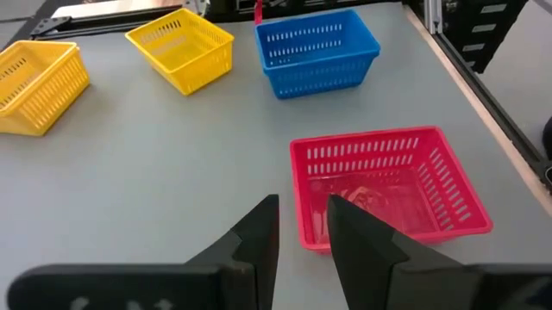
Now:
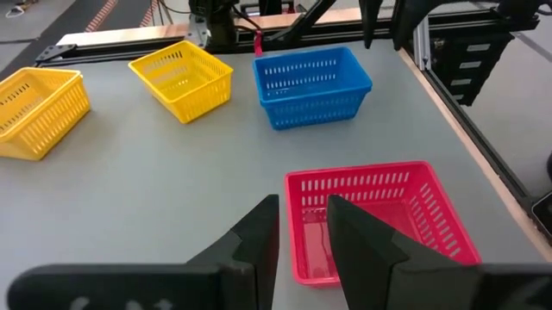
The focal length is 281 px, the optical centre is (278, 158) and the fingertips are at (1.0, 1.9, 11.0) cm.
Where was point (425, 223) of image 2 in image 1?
[434, 189]
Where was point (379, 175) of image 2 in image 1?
[387, 141]
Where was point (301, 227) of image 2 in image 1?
[307, 196]
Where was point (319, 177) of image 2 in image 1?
[325, 145]
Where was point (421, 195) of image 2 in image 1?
[430, 161]
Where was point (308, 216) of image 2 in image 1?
[314, 185]
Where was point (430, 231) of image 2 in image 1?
[439, 197]
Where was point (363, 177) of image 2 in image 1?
[370, 144]
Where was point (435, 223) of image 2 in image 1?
[444, 189]
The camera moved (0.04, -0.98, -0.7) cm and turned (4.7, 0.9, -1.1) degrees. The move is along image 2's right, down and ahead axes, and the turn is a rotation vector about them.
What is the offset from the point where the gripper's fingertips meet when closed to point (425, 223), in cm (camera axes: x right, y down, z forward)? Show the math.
Same point in image 1: (434, 189)
Lens distortion: small
With the camera's turn undone = (434, 189) rotated by (-4.7, -0.9, 1.1) degrees = (429, 215)
Parallax in y = 215 - 223 = -8 px, too small to triangulate
Depth by eye ≈ 28.3 cm
Right of the camera ≈ 15.0 cm
Down from the camera ≈ 6.7 cm
Offset = (right, down, depth) - fingertips = (15.0, 6.7, 28.3) - (1.0, 1.9, 11.0) = (14.0, 4.8, 17.3) cm
Is that point where the fingertips would close? no
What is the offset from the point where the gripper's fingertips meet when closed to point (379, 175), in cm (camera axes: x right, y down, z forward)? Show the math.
Same point in image 1: (387, 141)
Lens distortion: small
With the camera's turn undone = (387, 141) rotated by (-4.7, -0.9, 1.1) degrees = (382, 166)
Parallax in y = 166 - 175 = -9 px, too small to triangulate
Depth by eye ≈ 29.5 cm
Right of the camera = (x - centre x) · depth / focal length = (379 - 278) · 29.5 / 281 = 10.6 cm
Down from the camera = (y - centre y) · depth / focal length = (175 - 158) · 29.5 / 281 = 1.8 cm
Offset = (right, down, depth) - fingertips = (10.6, 1.8, 29.5) - (1.0, 1.9, 11.0) = (9.6, -0.1, 18.5) cm
Is that point where the fingertips would close? no
